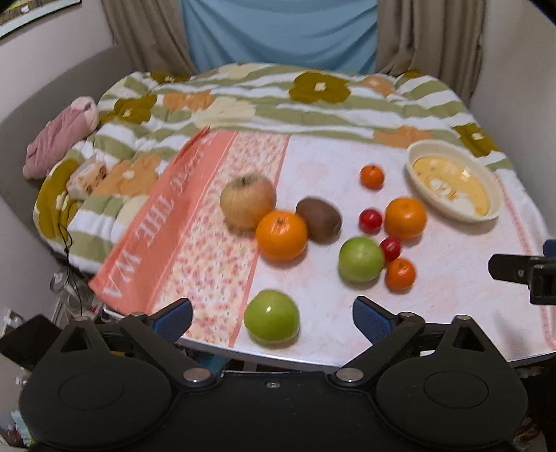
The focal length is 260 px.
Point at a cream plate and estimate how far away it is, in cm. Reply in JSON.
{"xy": [460, 187], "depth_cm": 36.2}
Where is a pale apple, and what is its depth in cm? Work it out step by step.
Position in the image: (247, 198)
Edges: (226, 221), (267, 179)
Apparent size = √((267 − 226)² + (221 − 179)²) = 59 px
Real size ≈ 7.4 cm
Distance = focal length × real size / apparent size = 260 × 7.4 / 59 = 32.6 cm
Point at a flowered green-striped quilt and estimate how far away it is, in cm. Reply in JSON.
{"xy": [149, 113], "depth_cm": 89.9}
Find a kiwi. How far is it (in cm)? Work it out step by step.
Position in the image: (323, 218)
Edges: (309, 197), (332, 240)
Apparent size = √((332 − 309)² + (240 − 197)²) = 49 px
Real size ≈ 6.3 cm
Distance = focal length × real size / apparent size = 260 × 6.3 / 49 = 33.4 cm
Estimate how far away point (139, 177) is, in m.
0.737
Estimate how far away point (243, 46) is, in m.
1.237
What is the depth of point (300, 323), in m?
0.245
